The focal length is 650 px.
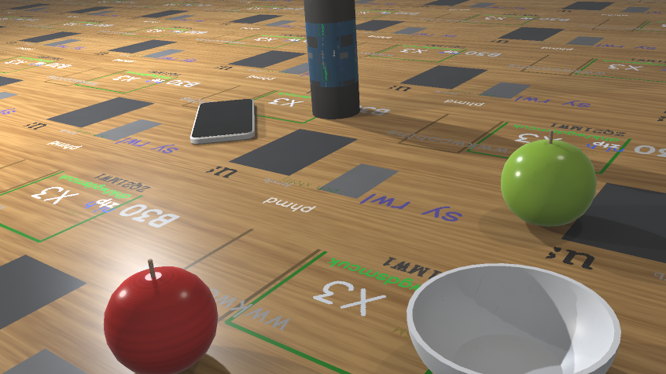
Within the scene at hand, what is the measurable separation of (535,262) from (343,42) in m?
0.40

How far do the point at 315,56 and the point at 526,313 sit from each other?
1.540ft

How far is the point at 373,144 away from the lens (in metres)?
0.69

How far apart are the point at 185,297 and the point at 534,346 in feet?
0.64

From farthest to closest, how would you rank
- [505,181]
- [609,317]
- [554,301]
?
[505,181], [554,301], [609,317]

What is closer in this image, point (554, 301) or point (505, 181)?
point (554, 301)

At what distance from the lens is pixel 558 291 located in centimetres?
36.6

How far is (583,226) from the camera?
1.621ft

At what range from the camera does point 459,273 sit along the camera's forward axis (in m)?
0.38

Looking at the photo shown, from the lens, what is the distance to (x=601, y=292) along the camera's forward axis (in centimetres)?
41.2

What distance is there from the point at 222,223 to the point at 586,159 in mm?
290

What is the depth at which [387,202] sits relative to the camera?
1.826 ft

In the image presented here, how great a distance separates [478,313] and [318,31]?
45.9 centimetres

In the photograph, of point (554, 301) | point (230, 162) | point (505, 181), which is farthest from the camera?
point (230, 162)

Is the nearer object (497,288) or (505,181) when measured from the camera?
(497,288)

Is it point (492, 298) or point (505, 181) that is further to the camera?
point (505, 181)

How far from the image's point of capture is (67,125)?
835 mm

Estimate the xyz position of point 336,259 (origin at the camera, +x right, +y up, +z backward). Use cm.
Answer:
(0.2, -5.3, -47.1)

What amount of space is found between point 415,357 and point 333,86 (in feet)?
1.51

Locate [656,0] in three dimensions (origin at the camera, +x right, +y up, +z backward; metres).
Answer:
(0.726, 0.420, -1.453)

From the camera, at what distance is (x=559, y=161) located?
1.523 ft

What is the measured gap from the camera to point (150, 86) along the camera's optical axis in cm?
100.1

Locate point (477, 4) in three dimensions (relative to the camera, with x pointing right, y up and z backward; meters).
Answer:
(0.352, 0.444, -1.570)
